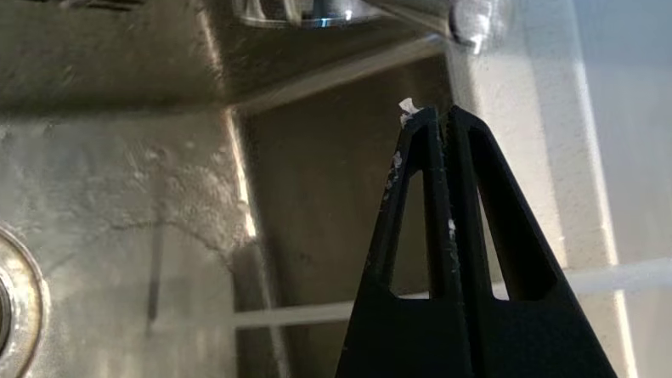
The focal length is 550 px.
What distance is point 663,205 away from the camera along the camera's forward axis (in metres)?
0.478

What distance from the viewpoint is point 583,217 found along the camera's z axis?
51.8cm

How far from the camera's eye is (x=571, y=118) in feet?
1.664

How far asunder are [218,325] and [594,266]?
35.5cm

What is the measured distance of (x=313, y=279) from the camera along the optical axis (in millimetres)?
499

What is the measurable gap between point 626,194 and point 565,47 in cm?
15.0

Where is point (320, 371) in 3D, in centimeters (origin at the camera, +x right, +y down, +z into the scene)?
(-1.3, 16.2, 50.4)

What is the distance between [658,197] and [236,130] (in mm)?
395

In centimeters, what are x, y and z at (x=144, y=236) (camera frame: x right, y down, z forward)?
(-15.1, 3.7, 45.4)

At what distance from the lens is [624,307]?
1.685 feet

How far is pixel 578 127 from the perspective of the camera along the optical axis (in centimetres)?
50.5

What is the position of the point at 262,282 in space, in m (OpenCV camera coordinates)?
(-0.068, 0.085, 0.521)

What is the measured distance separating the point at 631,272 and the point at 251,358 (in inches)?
14.21

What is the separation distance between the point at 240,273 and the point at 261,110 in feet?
0.483

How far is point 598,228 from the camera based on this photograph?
0.512 m

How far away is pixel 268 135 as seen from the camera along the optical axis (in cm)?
50.3

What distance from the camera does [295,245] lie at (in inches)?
19.89

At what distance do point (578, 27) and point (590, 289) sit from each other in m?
0.255
